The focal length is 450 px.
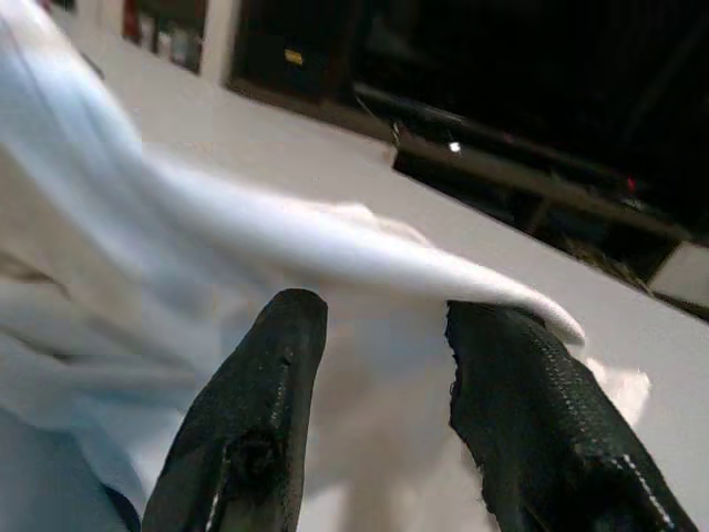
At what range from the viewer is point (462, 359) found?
0.284 ft

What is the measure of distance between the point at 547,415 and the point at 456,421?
2.8 cm

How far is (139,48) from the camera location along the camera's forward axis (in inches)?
33.99

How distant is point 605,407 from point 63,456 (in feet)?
0.633

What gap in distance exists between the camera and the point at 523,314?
82 millimetres

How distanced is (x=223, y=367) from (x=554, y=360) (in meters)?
0.051

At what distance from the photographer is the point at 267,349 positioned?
0.071 meters

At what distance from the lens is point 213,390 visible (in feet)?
0.213

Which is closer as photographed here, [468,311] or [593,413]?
[593,413]

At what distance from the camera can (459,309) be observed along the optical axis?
8.9 centimetres

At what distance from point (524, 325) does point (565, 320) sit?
0.070 feet

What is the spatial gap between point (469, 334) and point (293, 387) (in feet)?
0.121

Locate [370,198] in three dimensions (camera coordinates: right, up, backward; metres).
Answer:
(0.025, 0.085, -0.606)

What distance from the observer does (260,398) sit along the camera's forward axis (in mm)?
63

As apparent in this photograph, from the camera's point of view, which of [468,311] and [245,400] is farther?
[468,311]

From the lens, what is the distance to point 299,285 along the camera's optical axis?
0.098 metres

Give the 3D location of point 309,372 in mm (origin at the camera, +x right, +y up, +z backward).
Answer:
(-7, -19, -74)

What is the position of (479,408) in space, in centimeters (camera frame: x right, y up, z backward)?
(2.2, -2.6, -7.8)

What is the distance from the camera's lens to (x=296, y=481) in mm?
65
